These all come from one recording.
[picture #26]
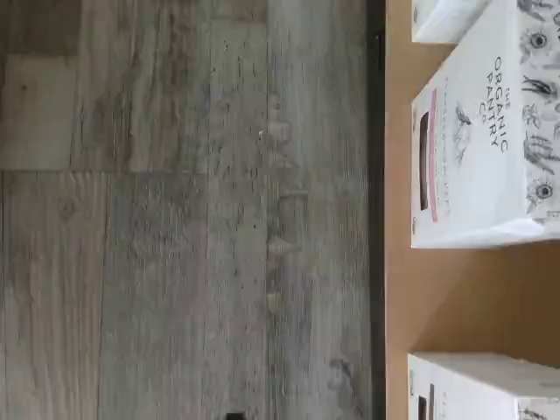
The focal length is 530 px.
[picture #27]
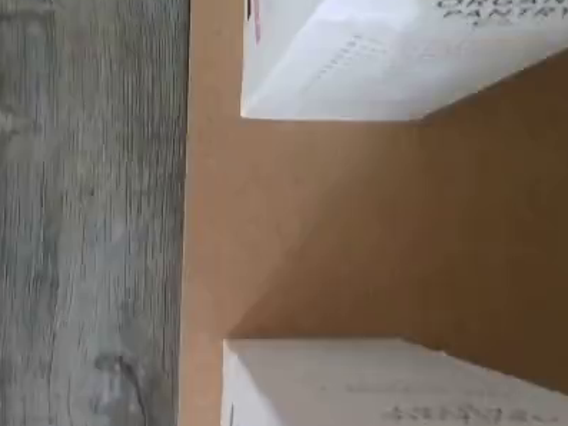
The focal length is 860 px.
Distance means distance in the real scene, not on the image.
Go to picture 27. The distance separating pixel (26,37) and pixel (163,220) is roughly 9.8 cm.
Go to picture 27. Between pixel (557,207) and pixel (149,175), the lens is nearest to pixel (557,207).
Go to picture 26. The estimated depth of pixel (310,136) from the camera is 49.2 cm.
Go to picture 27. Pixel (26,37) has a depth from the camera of 37.0 cm.
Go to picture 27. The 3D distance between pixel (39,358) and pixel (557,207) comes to 21.9 cm.
